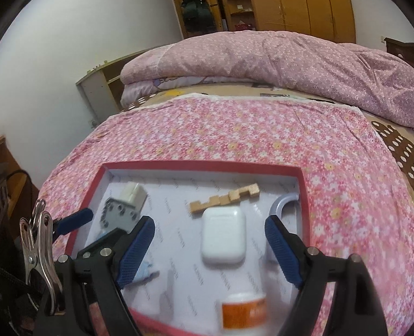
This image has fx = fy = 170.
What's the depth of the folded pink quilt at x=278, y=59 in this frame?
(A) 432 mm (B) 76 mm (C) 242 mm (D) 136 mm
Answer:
(A)
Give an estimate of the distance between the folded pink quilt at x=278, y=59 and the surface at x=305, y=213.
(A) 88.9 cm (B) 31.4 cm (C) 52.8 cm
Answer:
(C)
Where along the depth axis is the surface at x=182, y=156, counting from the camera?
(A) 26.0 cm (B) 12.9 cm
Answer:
(A)
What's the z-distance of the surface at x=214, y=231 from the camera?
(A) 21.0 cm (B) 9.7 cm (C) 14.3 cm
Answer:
(C)
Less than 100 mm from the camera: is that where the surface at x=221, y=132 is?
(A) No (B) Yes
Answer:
(A)
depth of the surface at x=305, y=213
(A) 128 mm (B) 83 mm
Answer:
(A)
